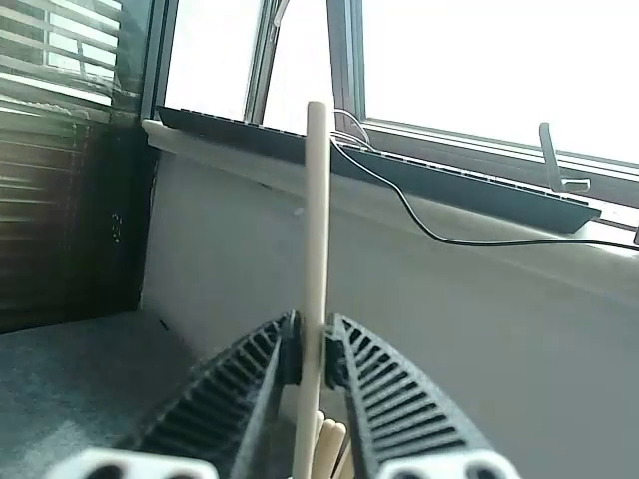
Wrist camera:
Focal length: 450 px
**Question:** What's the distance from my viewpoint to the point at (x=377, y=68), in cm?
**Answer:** 80.1 cm

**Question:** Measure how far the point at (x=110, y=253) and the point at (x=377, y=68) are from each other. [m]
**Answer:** 0.535 m

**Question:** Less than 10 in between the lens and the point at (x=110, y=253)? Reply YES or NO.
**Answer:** NO

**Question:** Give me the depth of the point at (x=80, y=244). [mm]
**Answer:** 594 mm

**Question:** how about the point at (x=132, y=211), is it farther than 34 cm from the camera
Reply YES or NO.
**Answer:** YES

